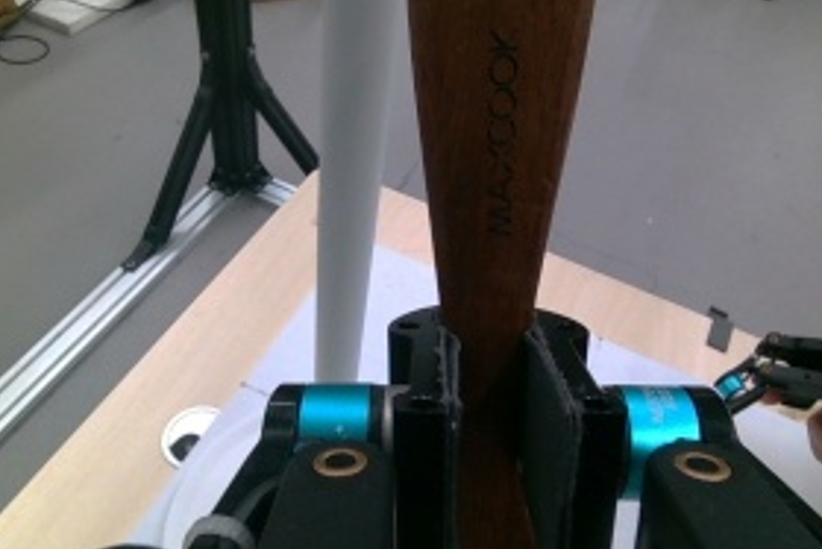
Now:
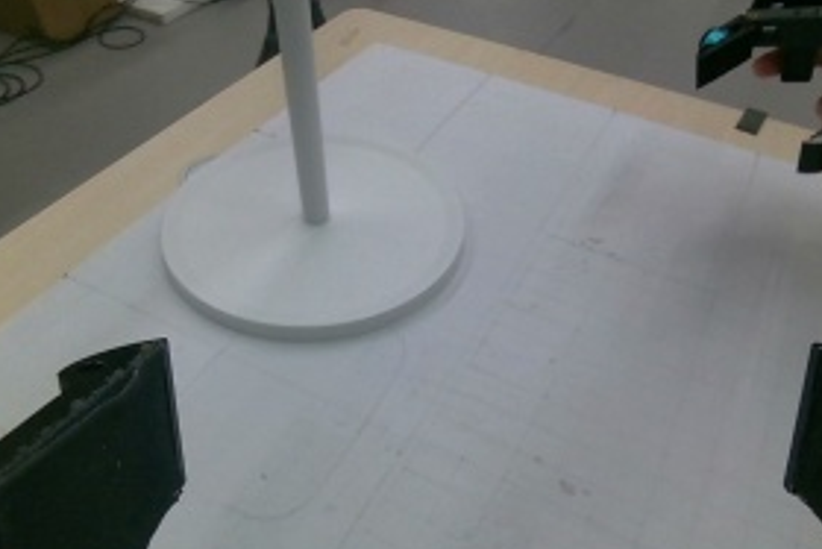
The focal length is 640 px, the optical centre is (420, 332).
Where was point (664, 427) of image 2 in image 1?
out of view
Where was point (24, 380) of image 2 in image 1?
out of view
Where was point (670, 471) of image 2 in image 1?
out of view
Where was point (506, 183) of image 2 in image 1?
hidden
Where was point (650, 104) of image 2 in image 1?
[626, 314]
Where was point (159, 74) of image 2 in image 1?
[70, 101]
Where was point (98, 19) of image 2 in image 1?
out of view
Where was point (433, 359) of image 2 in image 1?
out of view
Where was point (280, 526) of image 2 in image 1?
out of view
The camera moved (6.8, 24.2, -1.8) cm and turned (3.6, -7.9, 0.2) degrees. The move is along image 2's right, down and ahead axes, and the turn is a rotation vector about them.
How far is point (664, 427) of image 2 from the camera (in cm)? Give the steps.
Match in image 1: out of view, so can't triangulate
Depth ≈ 35.6 cm
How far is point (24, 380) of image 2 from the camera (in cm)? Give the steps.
Match in image 1: out of view, so can't triangulate
Depth ≈ 35.6 cm
